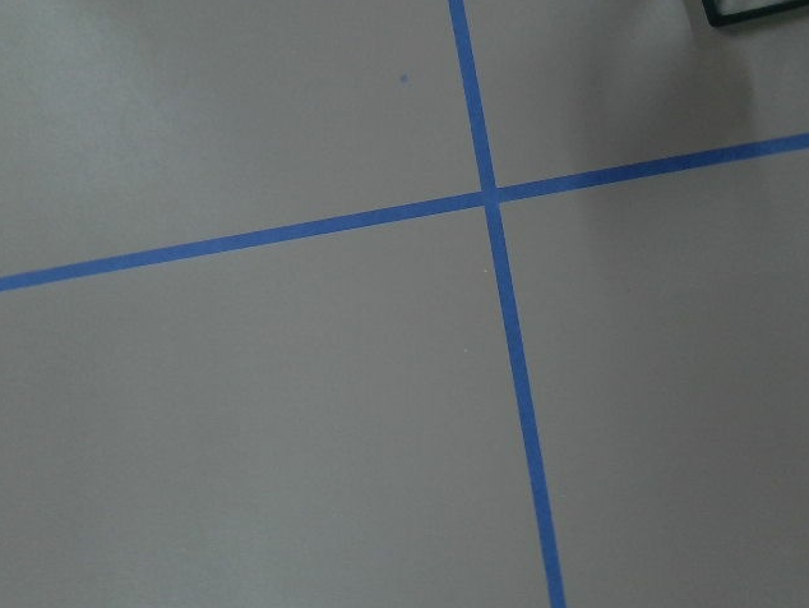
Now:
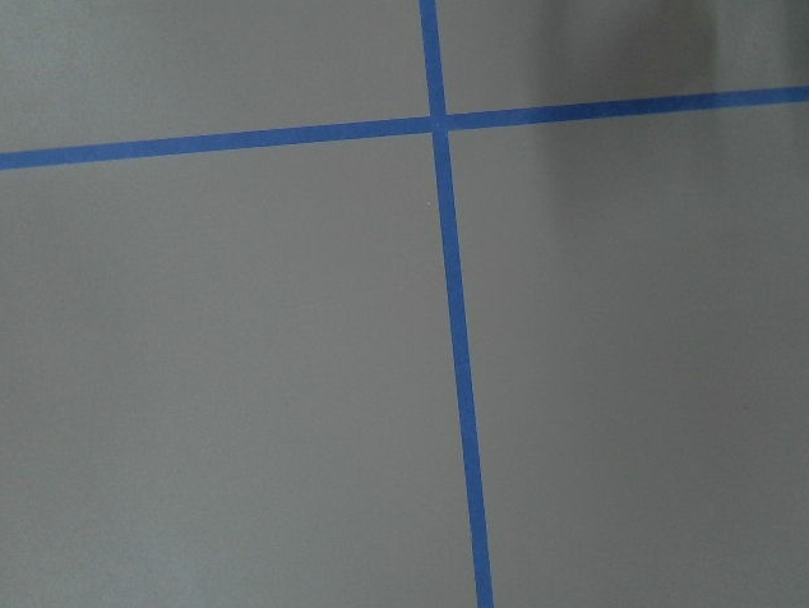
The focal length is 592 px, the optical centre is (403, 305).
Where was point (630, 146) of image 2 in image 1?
[675, 201]
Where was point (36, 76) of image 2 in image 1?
[138, 187]
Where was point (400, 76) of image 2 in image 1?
[451, 157]
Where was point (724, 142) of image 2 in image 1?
[768, 189]
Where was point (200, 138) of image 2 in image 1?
[279, 229]
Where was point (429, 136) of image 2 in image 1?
[481, 209]
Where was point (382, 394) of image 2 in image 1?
[455, 449]
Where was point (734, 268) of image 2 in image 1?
[791, 309]
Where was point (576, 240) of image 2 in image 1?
[629, 294]
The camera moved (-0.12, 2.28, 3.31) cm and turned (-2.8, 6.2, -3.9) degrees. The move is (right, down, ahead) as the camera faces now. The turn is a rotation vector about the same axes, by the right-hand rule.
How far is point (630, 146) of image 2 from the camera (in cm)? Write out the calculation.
Match in image 1: (675, 201)
Lens distortion: small
Corrected for the turn = (675, 201) rotated by (2.8, -6.2, 3.9) degrees = (610, 192)
Shift in y = 192 - 146 = 46 px
Pixels from centre = 192 - 305 = -113 px
Depth = (focal length * move down - pixels from centre * move ahead) / shift = (592 * 2.28 - (-113) * 3.31) / 46 = (1349.76 - (-374.03)) / 46 = 1723.79 / 46 = 37.5 cm
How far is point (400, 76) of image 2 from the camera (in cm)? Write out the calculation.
Match in image 1: (451, 157)
Lens distortion: small
Corrected for the turn = (451, 157) rotated by (2.8, -6.2, 3.9) degrees = (398, 128)
Shift in y = 128 - 76 = 52 px
Pixels from centre = 128 - 305 = -177 px
Depth = (focal length * move down - pixels from centre * move ahead) / shift = (592 * 2.28 - (-177) * 3.31) / 52 = (1349.76 - (-585.87)) / 52 = 1935.63 / 52 = 37.2 cm
